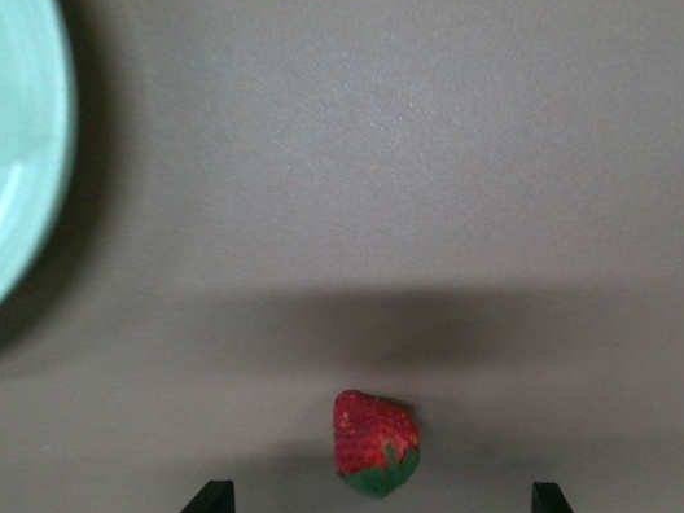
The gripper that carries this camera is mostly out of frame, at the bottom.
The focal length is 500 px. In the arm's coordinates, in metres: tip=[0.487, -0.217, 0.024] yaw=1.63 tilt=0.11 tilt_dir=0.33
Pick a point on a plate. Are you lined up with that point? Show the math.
Plate: pixel (25, 141)
Going straight down, the gripper lands at: (385, 478)
Error right in the picture ~ -0.112 m
Error up in the picture ~ 0.116 m
Picture right, in the arm's axes = (cos(yaw), sin(yaw)) = (cos(1.63), sin(1.63)) = (-0.059, 0.998)
Picture up, in the arm's axes = (-sin(yaw), cos(yaw)) = (-0.998, -0.059)
Move = error right * picture right + error up * picture up = -0.112 * (-0.059, 0.998) + 0.116 * (-0.998, -0.059) = (-0.109, -0.119) m
Target = tip + move = (0.487, -0.217) + (-0.109, -0.119) = (0.378, -0.336) m
Length of the move = sqrt((-0.109)**2 + (-0.119)**2) = 0.161 m
Lined up (within 0.02 m)? 0.161 >= 0.02, so no
